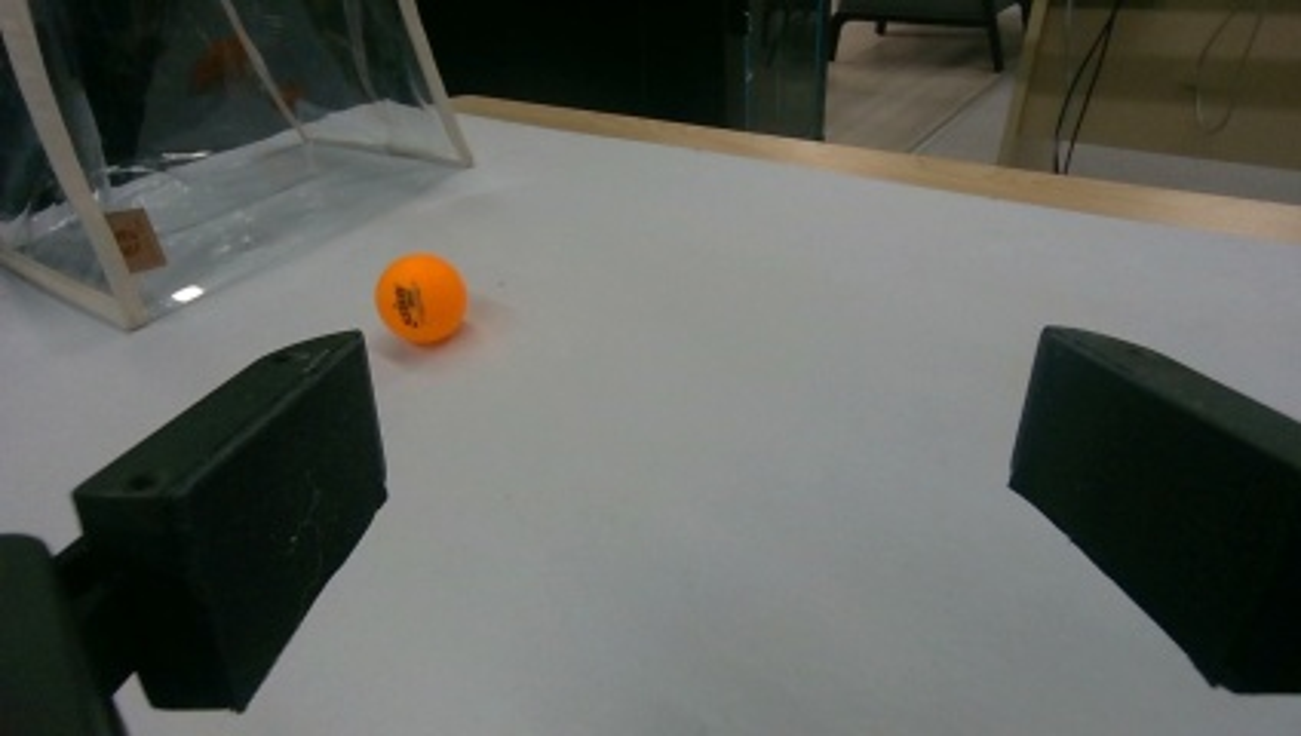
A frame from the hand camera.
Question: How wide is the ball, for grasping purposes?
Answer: 4 cm.

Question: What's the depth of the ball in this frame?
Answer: 29 cm.

